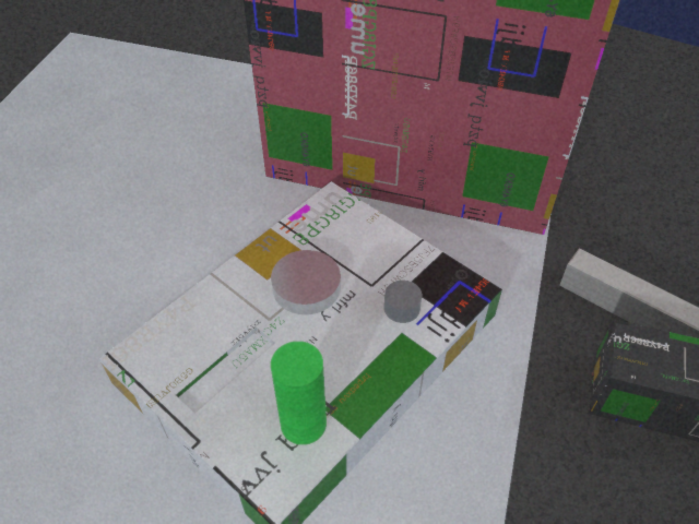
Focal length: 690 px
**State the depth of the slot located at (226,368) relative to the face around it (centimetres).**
0.4 centimeters.

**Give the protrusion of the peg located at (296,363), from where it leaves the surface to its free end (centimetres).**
5.1 centimeters.

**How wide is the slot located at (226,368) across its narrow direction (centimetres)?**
1.4 centimeters.

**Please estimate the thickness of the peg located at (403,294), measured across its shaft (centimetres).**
1.9 centimeters.

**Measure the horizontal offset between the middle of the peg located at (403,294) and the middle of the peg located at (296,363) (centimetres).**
8.0 centimeters.

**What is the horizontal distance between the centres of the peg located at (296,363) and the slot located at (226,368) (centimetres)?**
4.7 centimeters.

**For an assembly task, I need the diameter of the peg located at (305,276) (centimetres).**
3.6 centimeters.

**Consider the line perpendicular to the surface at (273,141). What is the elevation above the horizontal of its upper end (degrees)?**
0 deg.

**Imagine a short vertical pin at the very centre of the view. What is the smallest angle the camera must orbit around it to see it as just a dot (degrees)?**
40 deg.

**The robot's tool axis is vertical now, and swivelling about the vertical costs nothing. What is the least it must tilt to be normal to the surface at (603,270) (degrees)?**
0 deg.

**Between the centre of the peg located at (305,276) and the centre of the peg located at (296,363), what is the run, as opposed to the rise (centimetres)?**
7.8 centimeters.

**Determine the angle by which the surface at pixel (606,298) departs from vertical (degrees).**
0 deg.

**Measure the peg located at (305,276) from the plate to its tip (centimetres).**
0.9 centimeters.

